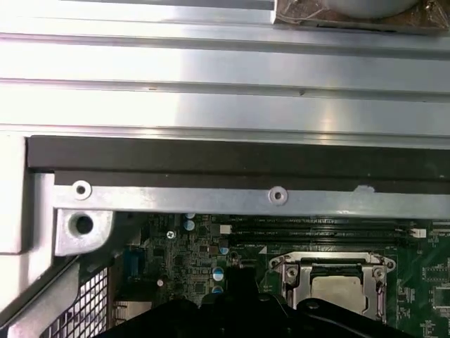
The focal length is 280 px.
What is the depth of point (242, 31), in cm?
25.0
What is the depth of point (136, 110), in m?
0.242
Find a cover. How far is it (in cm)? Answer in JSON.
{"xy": [295, 270], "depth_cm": 21.4}
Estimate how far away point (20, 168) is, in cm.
7.0
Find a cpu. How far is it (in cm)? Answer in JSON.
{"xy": [339, 290], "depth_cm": 21.3}
